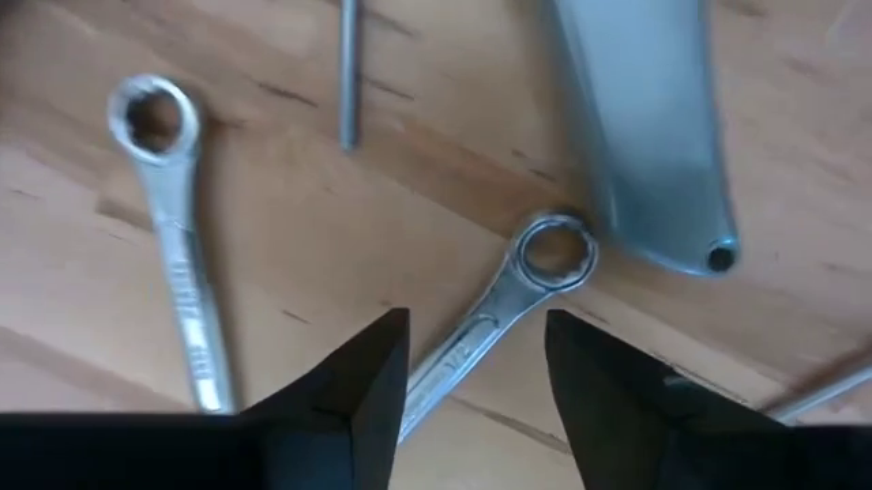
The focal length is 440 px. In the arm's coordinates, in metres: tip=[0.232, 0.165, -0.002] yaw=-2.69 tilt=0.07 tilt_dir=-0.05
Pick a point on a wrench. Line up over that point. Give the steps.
Wrench: at (470, 334)
Where the gripper would land: (481, 308)
Error right in the picture ≈ -0.003 m
Error up in the picture ≈ -0.008 m
Picture right, in the arm's axes = (cos(yaw), sin(yaw)) = (cos(-2.69), sin(-2.69)) = (-0.900, -0.436)
Picture up, in the arm's axes = (-sin(yaw), cos(yaw)) = (0.436, -0.900)
Move = error right × picture right + error up × picture up = -0.003 × (-0.900, -0.436) + (-0.008) × (0.436, -0.900) = (-0.001, 0.009) m
Goal = tip + move = (0.232, 0.165) + (-0.001, 0.009) = (0.231, 0.174) m
Distance to move = √((-0.001)² + 0.009²) = 0.009 m
Already lined up (within 0.02 m)? 0.009 < 0.02, so yes
